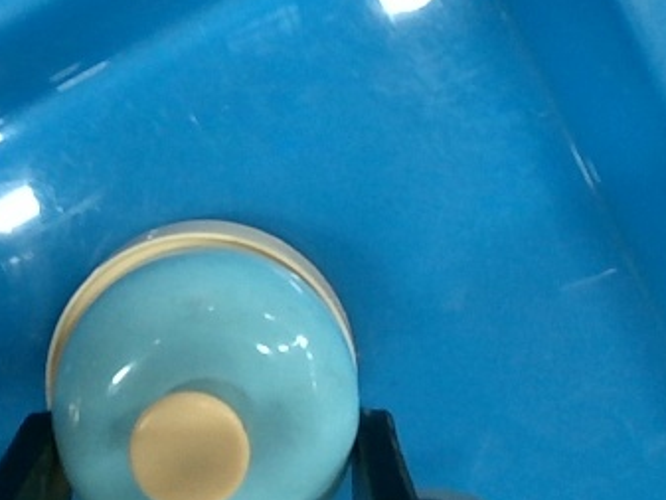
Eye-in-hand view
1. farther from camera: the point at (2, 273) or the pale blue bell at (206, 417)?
the point at (2, 273)
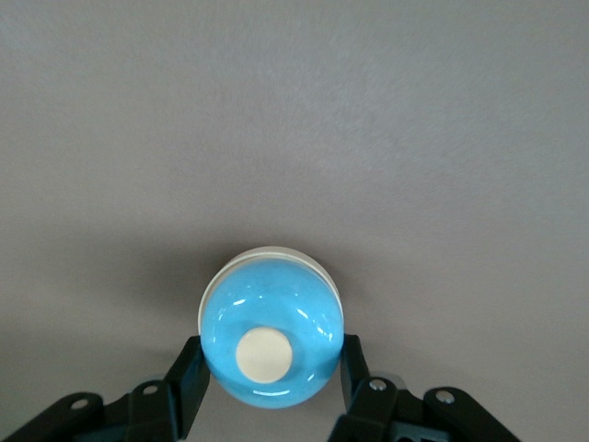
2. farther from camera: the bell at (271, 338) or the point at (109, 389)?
the point at (109, 389)
